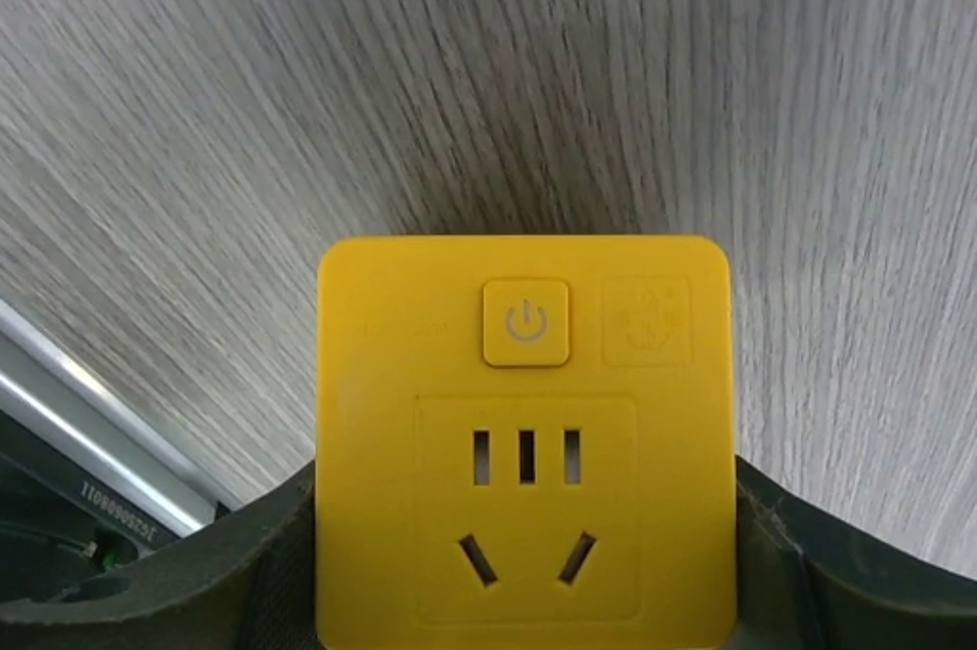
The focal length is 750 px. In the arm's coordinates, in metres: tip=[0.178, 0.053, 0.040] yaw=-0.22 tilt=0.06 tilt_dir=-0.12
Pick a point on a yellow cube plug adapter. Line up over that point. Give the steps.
Yellow cube plug adapter: pixel (526, 442)
Spot straight below the gripper: (527, 320)
Error right in the image ≈ -0.002 m
Error up in the image ≈ 0.037 m, ignoring height (the point only appears below the landing spot because of the viewpoint)
Image right, in the arm's axes = (cos(yaw), sin(yaw)) = (cos(-0.22), sin(-0.22)) = (0.976, -0.218)
Image up, in the arm's axes = (-sin(yaw), cos(yaw)) = (0.218, 0.976)
Move = error right * image right + error up * image up = -0.002 * (0.976, -0.218) + 0.037 * (0.218, 0.976) = (0.006, 0.037) m
Goal = tip + move = (0.178, 0.053) + (0.006, 0.037) = (0.184, 0.090) m
Distance to move = sqrt(0.006^2 + 0.037^2) = 0.037 m
Lined up already (within 0.02 m)? 0.037 >= 0.02, so no
